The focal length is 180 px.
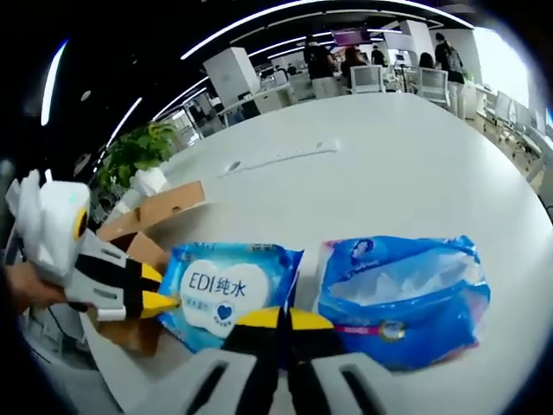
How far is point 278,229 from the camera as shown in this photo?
0.23 meters

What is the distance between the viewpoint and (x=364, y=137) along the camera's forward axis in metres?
0.32

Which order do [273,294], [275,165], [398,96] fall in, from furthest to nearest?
[398,96] → [275,165] → [273,294]

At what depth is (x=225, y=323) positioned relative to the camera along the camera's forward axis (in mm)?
132

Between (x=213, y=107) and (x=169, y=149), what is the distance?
18.878ft

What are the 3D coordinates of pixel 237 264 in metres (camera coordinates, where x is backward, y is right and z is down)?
(-0.166, -0.045, 0.040)

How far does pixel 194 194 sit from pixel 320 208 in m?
0.21

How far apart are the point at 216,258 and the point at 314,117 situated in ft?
1.76

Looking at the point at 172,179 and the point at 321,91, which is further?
the point at 321,91

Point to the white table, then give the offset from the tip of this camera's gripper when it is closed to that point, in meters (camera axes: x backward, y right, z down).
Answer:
[406,164], offset (-0.099, 0.180, -0.146)

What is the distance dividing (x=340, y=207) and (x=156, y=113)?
292.01 inches

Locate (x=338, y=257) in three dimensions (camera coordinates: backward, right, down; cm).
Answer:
(-11.7, 3.6, 2.3)

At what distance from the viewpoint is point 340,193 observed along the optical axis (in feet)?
0.77

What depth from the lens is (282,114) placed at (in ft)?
2.25

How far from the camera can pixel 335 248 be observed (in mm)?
127

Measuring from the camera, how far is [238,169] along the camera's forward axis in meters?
0.41

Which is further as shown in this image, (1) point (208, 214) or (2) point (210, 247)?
(1) point (208, 214)

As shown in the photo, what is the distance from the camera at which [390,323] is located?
0.248 ft
